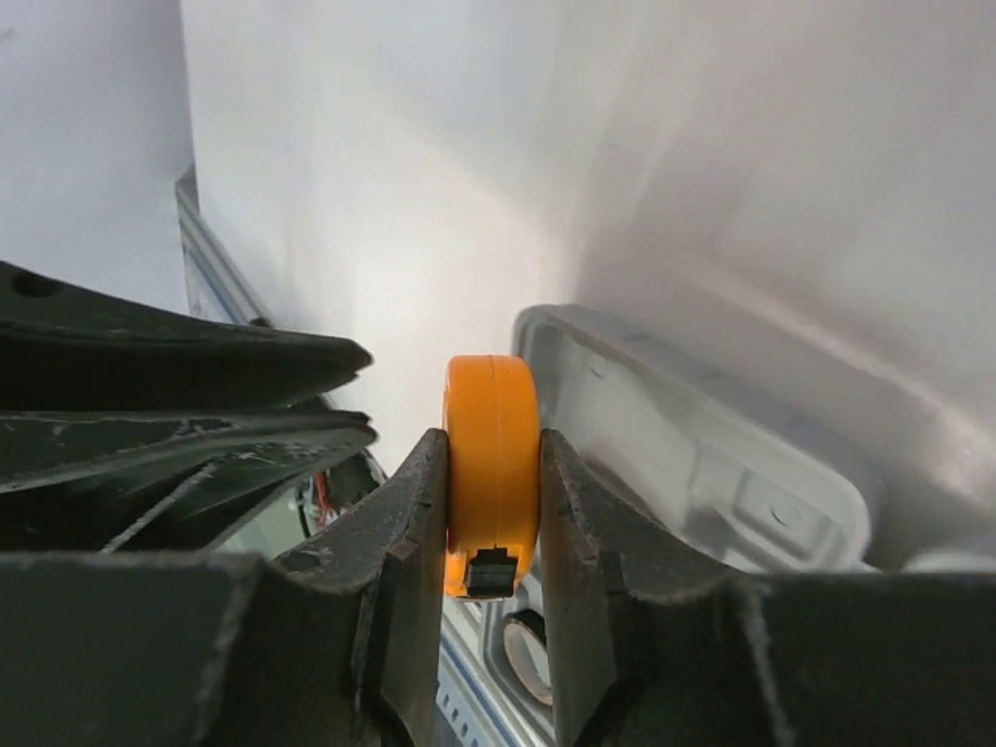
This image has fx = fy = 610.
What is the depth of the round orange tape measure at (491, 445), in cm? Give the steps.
Real size: about 5.6 cm
Edges: (491, 357), (491, 596)
Size in the image = 596 - 357 = 239 px
Depth = focal length * real size / size in the image = 610 * 5.6 / 239 = 14.3 cm
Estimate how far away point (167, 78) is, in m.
0.528
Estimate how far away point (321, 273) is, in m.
0.380
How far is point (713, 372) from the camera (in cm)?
17.5
